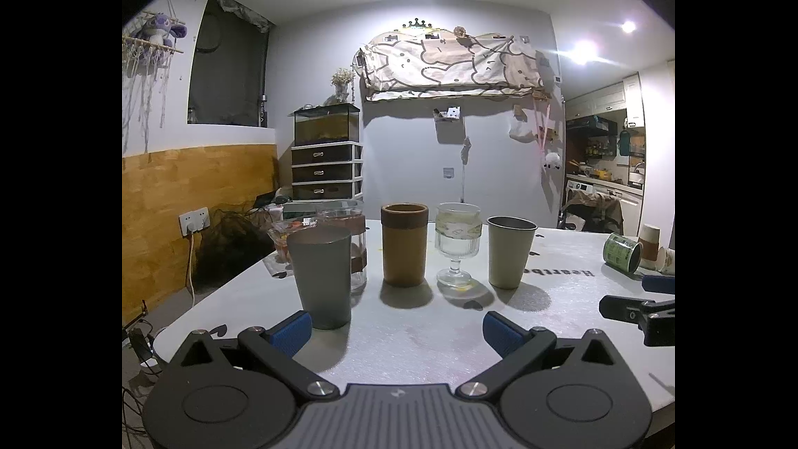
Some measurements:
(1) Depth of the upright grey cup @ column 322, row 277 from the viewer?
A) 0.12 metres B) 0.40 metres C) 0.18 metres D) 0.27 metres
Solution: D)
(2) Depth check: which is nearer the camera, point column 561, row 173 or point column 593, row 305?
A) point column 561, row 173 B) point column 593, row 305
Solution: B)
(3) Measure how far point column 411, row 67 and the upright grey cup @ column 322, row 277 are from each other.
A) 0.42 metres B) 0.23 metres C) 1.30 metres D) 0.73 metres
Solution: C)
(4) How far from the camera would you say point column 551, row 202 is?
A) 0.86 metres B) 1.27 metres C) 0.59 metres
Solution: B)
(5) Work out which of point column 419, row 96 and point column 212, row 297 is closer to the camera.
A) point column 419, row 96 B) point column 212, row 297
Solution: B)
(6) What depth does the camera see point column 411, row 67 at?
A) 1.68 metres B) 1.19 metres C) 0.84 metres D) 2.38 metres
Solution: B)
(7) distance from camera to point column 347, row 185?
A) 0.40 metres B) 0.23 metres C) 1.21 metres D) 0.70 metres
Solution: C)
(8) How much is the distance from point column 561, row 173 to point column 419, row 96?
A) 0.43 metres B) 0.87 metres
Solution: B)
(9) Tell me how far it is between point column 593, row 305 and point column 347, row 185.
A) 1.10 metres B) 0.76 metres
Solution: A)
